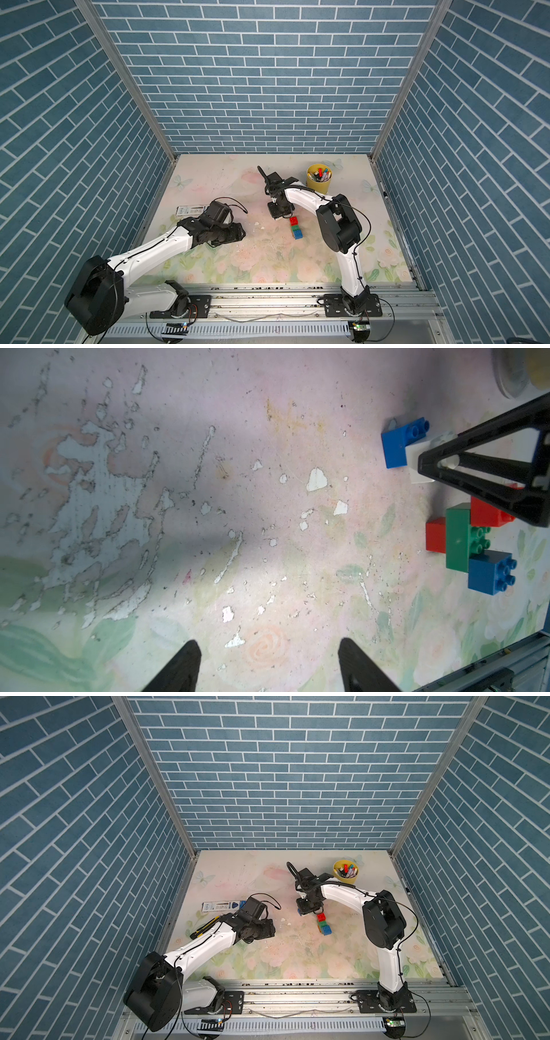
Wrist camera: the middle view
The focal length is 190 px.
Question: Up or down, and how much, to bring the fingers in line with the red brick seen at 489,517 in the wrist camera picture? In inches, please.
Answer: up: 0.8

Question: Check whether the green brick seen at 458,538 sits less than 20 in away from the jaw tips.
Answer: Yes

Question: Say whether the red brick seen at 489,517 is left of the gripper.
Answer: No

